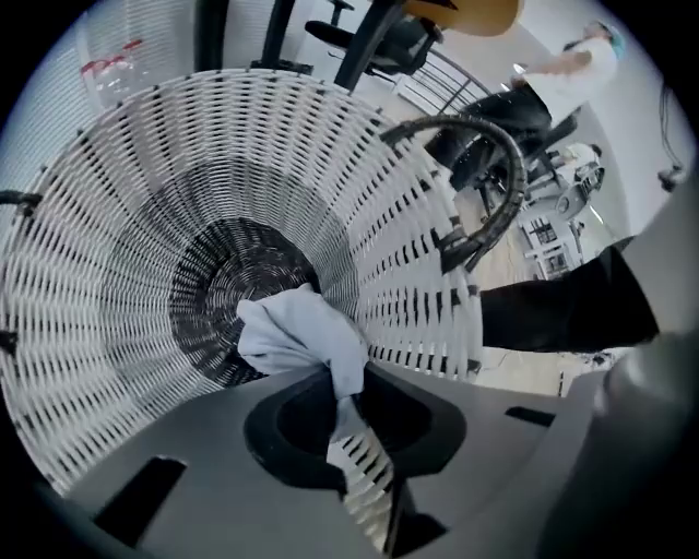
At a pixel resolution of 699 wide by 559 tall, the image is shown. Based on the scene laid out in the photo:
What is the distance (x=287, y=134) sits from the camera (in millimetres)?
163

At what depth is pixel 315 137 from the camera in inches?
6.13

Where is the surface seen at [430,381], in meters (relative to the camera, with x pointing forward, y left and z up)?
(0.069, -0.040, -0.049)

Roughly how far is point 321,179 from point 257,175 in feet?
0.405

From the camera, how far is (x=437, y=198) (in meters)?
0.106

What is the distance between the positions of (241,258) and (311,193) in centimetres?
28.5

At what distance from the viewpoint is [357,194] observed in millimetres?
181

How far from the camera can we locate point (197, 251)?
0.272 meters

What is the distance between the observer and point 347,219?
0.213 meters

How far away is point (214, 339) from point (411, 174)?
455 millimetres

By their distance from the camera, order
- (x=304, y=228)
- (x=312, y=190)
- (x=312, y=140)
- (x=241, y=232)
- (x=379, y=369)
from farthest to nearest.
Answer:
(x=241, y=232), (x=304, y=228), (x=312, y=190), (x=312, y=140), (x=379, y=369)

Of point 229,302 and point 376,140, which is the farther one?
point 229,302

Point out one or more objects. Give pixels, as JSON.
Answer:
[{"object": "cloth", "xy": [300, 333]}, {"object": "basket", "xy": [120, 273]}]

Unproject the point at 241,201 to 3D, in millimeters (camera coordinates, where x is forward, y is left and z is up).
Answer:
(269, 208, 157)

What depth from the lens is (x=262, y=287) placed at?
0.394 metres

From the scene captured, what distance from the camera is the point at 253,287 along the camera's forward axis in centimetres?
38.8

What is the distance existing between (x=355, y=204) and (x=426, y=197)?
3.80 inches

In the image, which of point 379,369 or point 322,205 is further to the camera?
point 322,205
